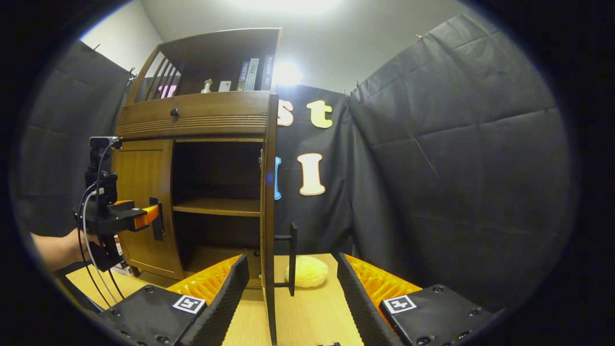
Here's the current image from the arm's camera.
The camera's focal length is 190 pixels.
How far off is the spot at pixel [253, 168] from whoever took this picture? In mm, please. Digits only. 815
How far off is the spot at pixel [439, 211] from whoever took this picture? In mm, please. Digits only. 554
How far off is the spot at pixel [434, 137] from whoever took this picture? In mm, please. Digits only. 579
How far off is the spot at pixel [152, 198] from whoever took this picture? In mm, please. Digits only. 369
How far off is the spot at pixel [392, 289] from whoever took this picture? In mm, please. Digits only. 81
